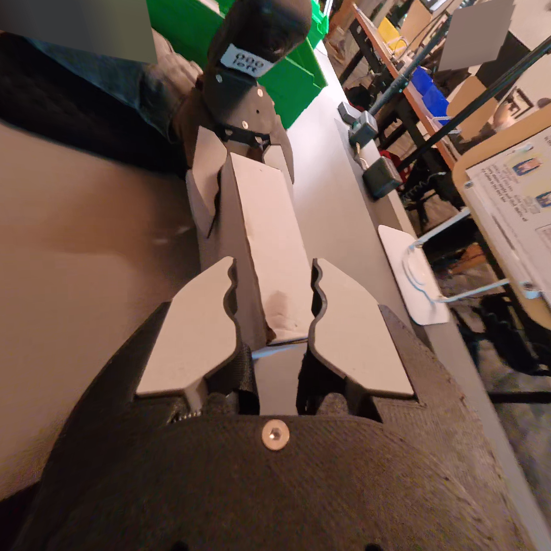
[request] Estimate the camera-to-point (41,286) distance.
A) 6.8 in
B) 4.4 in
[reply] A) 6.8 in
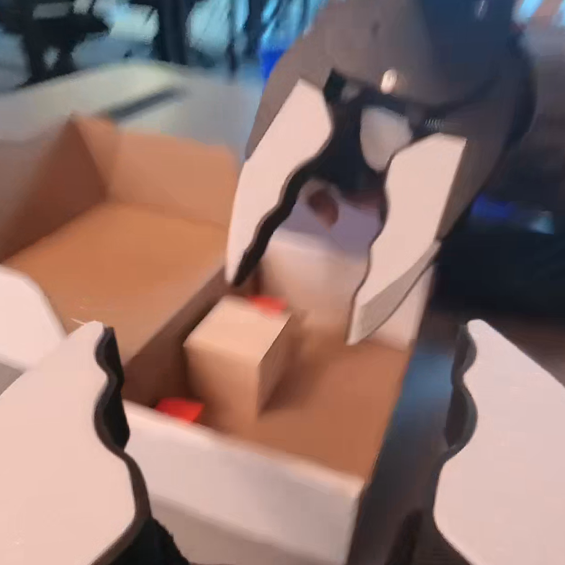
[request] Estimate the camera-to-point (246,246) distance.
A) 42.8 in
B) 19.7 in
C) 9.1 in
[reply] C) 9.1 in
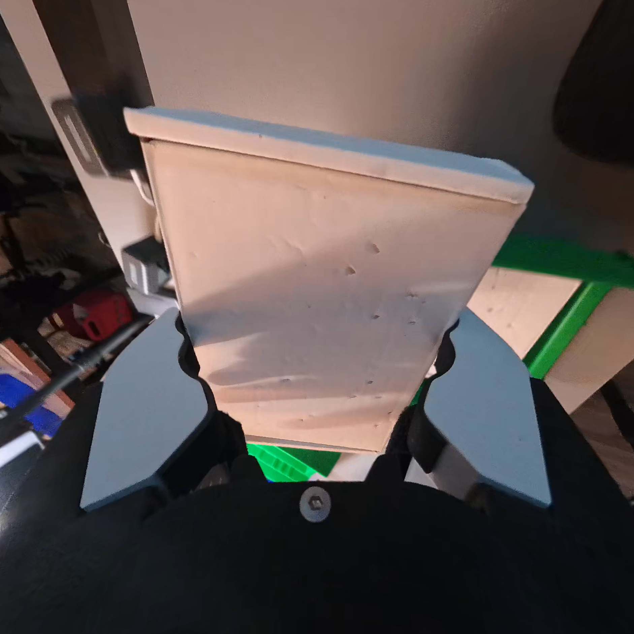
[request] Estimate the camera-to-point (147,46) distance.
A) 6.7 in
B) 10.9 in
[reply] B) 10.9 in
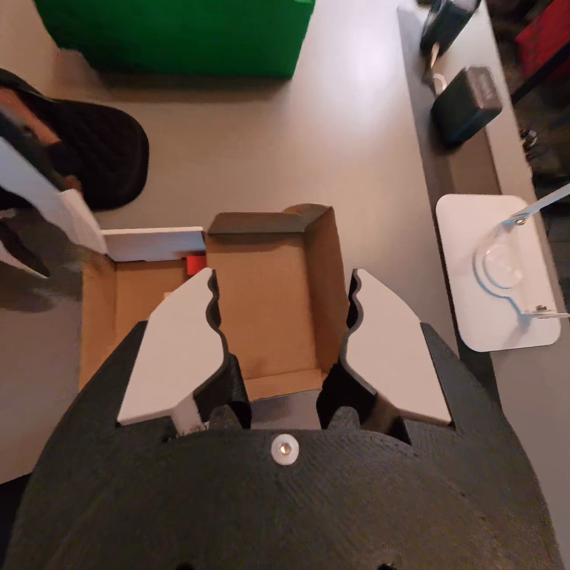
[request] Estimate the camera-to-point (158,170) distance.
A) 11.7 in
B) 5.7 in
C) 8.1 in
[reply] A) 11.7 in
